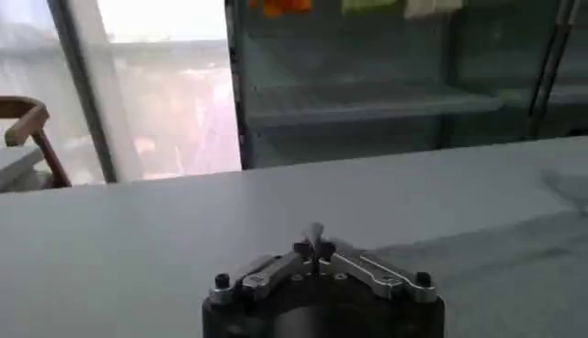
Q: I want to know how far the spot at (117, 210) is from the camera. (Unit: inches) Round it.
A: 13
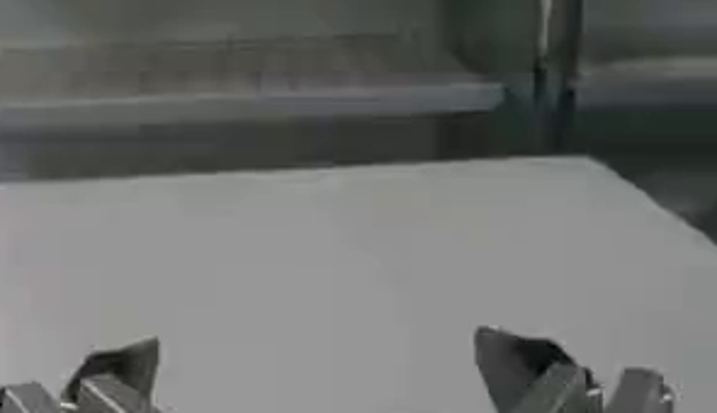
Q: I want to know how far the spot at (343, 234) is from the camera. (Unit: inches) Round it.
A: 21
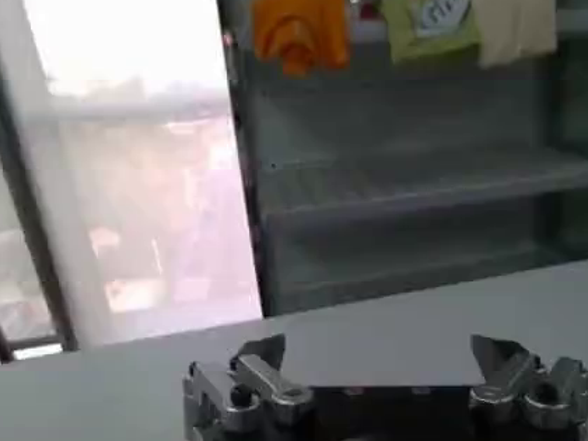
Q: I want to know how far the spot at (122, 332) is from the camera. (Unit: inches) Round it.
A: 67
